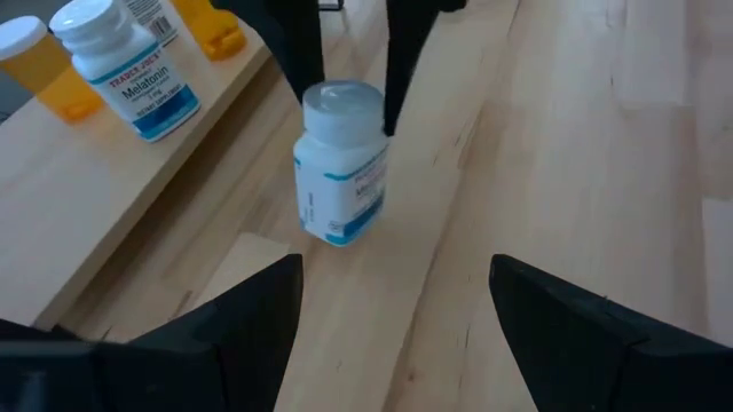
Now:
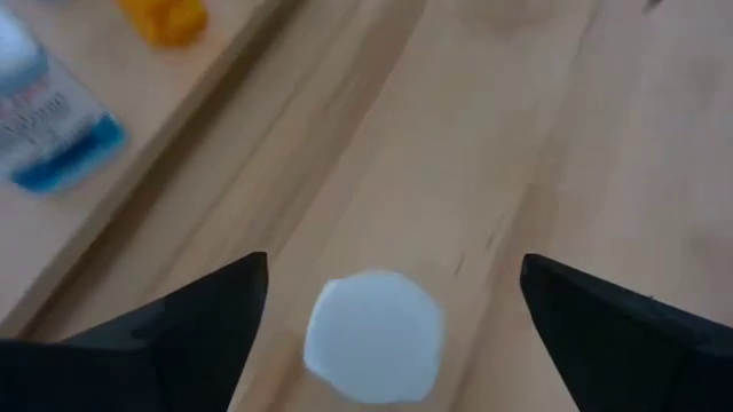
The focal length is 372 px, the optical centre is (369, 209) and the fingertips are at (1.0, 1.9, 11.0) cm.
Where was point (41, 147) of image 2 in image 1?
[153, 99]
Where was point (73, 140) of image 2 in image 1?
[169, 94]
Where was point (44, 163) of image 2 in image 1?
[154, 109]
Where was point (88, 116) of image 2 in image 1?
[178, 84]
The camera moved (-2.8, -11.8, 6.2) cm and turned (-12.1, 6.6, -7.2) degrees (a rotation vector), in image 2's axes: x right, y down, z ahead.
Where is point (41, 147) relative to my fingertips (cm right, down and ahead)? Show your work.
In image 1: (153, 99)
Lens distortion: small
Without the rotation = (153, 99) rotated by (12.1, -6.6, 7.2) degrees = (88, -43)
Disparity in y = -43 − 147 = -190 px
Pixels from centre = -43 − 209 = -252 px
Depth = (focal length × move down − pixels from centre × move ahead) / disparity = (372 × (-11.8) − (-252) × 6.2) / (-190) = (-4389.6 − (-1562.4)) / (-190) = -2827.2 / (-190) = 14.9 cm
Right of the camera ≈ -13.3 cm
Down from the camera ≈ -2.6 cm
From the fingertips = (right, down, depth) − fingertips = (-13.3, -2.6, 14.9) − (1.0, 1.9, 11.0) = (-14.3, -4.5, 3.9) cm
If I closed now, would that point be between the fingertips? no
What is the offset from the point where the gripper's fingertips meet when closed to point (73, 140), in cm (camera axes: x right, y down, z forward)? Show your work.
In image 1: (169, 94)
Lens distortion: small
Without the rotation = (169, 94) rotated by (12.1, -6.6, 7.2) degrees = (109, -46)
Disparity in y = -46 − 140 = -186 px
Pixels from centre = -46 − 209 = -255 px
Depth = (focal length × move down − pixels from centre × move ahead) / disparity = (372 × (-11.8) − (-255) × 6.2) / (-186) = (-4389.6 − (-1581)) / (-186) = -2808.6 / (-186) = 15.1 cm
Right of the camera = (x − centre x) × depth / focal length = (73 − 369) × 15.1 / 372 = -12.0 cm
Down from the camera = (y − centre y) × depth / focal length = (140 − 209) × 15.1 / 372 = -2.8 cm
From the fingertips = (right, down, depth) − fingertips = (-12.0, -2.8, 15.1) − (1.0, 1.9, 11.0) = (-13.0, -4.7, 4.1) cm
If I closed now, would that point be between the fingertips? no
